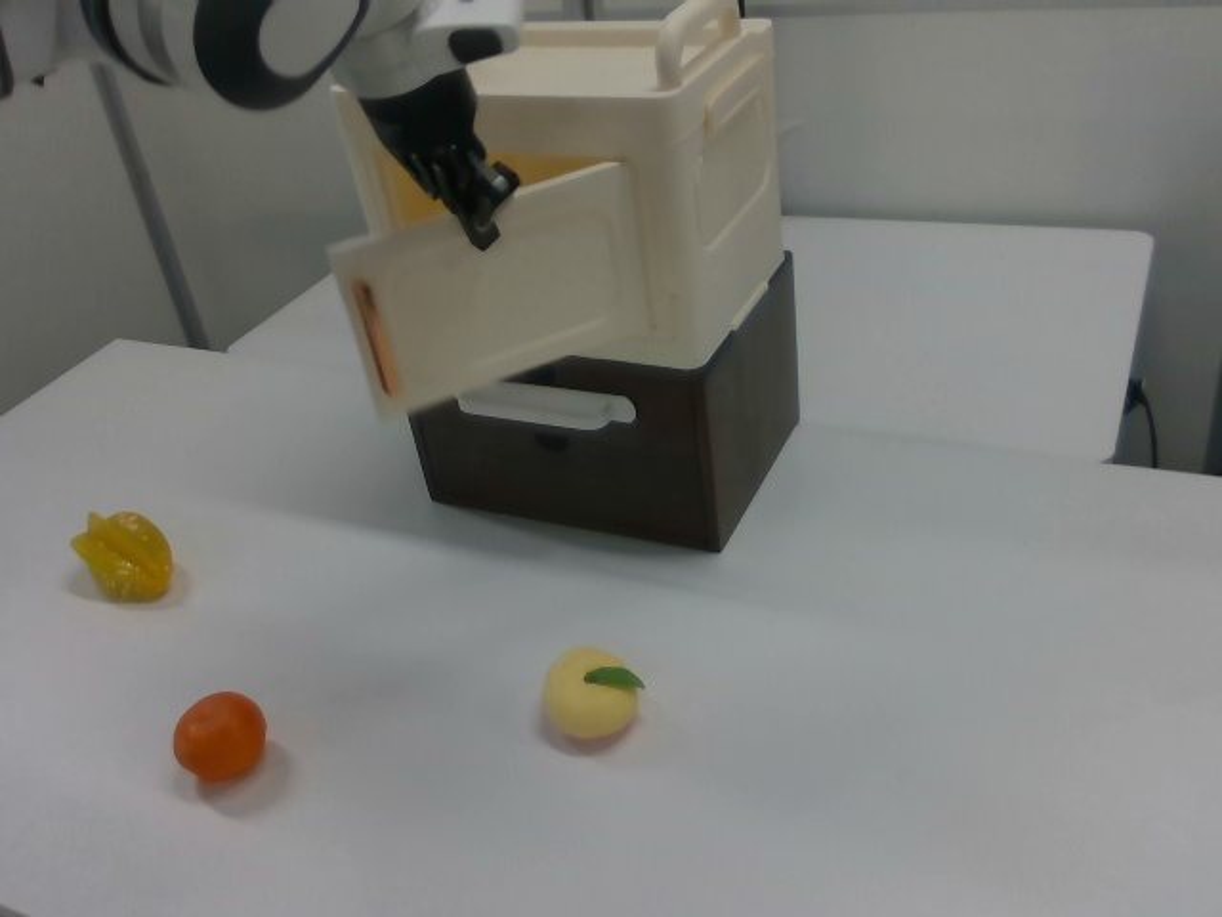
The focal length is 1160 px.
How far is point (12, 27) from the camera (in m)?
0.619
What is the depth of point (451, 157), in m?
0.797
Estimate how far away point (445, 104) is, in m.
0.756
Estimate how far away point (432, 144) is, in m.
0.773
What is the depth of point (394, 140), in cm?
77.3
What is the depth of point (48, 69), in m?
0.652
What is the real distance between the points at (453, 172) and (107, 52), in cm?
23.5
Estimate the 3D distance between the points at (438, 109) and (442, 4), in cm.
7.0
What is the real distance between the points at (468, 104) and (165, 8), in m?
0.220
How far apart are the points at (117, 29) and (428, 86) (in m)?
0.190
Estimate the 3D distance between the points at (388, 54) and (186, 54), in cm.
13.4
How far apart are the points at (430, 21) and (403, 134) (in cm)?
8.7
